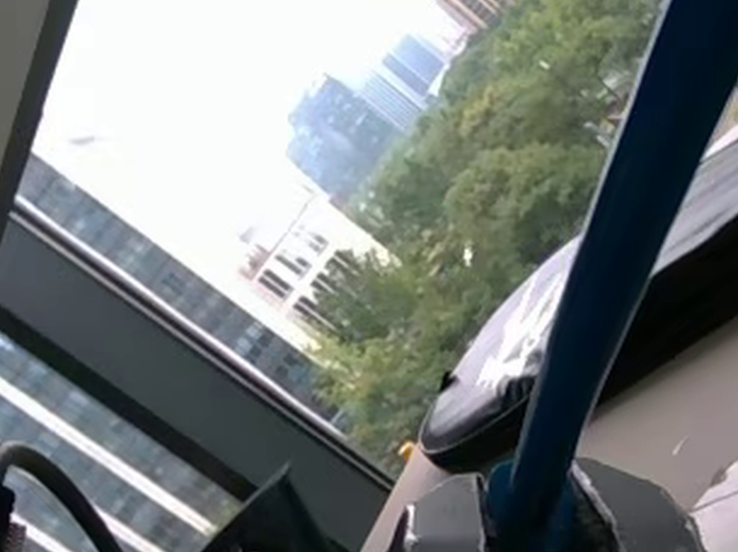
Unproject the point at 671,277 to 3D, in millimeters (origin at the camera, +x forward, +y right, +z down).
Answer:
(508, 163, 1)

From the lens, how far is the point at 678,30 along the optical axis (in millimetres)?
62

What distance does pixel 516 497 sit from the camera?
0.272 ft

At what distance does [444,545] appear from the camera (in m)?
0.08

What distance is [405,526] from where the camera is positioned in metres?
0.08

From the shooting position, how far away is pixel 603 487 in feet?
0.28

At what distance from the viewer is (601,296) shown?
6.8 centimetres

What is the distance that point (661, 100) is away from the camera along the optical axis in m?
0.06

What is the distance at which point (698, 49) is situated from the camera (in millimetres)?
62

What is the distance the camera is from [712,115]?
64mm
